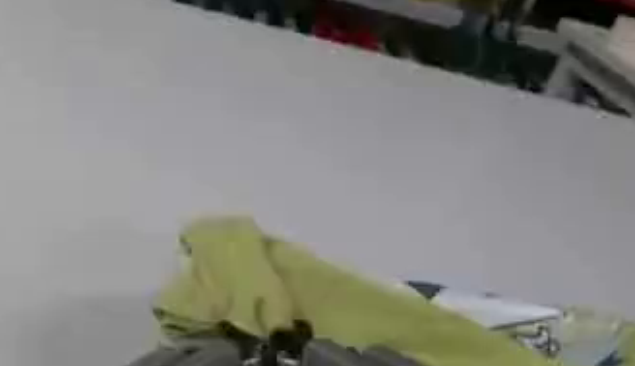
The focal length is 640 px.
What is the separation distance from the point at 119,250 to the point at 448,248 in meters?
0.189

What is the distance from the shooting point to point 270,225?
34.0cm

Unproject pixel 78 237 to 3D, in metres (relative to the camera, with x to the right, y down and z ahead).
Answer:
(-0.109, 0.025, 0.280)

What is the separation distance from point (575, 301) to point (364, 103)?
24.2cm

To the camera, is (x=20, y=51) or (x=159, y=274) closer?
(x=159, y=274)

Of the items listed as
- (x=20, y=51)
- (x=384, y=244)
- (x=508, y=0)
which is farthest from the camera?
(x=508, y=0)

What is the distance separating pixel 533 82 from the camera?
1.609 metres

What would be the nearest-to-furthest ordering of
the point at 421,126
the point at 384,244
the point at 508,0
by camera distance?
the point at 384,244 < the point at 421,126 < the point at 508,0

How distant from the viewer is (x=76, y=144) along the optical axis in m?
0.347

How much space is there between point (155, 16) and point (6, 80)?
22.7 centimetres

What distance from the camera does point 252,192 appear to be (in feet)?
1.195

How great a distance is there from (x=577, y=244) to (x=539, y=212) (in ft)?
0.119

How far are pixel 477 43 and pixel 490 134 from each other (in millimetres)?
850

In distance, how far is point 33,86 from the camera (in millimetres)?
391

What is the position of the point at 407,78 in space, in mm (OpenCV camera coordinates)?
(85, -103, 646)

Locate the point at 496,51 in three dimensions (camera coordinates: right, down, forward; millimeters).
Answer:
(360, -271, 1371)

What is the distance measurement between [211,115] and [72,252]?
187mm

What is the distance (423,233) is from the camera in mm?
384

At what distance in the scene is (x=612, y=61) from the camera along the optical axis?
3.697 feet

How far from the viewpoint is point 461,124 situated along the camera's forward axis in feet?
1.879

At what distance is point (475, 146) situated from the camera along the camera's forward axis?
535 mm

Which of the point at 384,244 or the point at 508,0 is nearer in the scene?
the point at 384,244
